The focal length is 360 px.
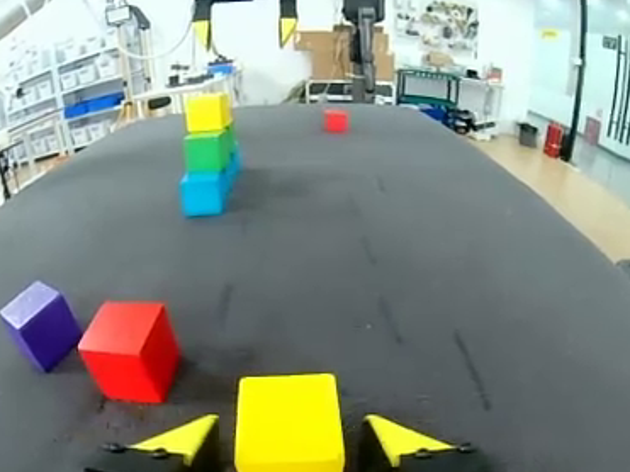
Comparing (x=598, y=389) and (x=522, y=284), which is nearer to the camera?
(x=598, y=389)

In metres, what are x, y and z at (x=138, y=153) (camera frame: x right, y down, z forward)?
(-0.257, -0.130, 0.478)

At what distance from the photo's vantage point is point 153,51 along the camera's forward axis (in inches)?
153.45

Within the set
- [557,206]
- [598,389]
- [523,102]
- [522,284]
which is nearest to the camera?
[598,389]

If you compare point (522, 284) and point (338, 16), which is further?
point (338, 16)

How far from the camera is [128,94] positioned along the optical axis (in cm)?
385.5

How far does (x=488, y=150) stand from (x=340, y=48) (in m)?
1.985

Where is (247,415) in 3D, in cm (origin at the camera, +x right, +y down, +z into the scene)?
(-1.9, 5.0, 9.2)

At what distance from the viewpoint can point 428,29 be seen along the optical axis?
3879 mm

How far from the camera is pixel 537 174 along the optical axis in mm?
2991

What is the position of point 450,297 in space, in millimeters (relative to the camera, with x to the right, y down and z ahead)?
(73, 31, 180)

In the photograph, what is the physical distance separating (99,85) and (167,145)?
471.3 centimetres

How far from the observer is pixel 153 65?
396.5 centimetres

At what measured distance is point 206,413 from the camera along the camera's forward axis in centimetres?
11.9

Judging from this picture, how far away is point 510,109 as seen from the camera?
426.6 centimetres

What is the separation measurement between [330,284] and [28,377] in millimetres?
169

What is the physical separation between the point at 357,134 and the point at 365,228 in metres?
0.294

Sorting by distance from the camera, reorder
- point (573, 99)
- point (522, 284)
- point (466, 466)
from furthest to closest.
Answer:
1. point (573, 99)
2. point (522, 284)
3. point (466, 466)

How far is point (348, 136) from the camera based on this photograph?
499mm

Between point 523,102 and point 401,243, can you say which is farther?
point 523,102

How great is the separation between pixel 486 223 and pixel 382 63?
158.43 inches

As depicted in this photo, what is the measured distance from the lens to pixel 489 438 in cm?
10.5

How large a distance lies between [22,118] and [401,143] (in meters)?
5.840
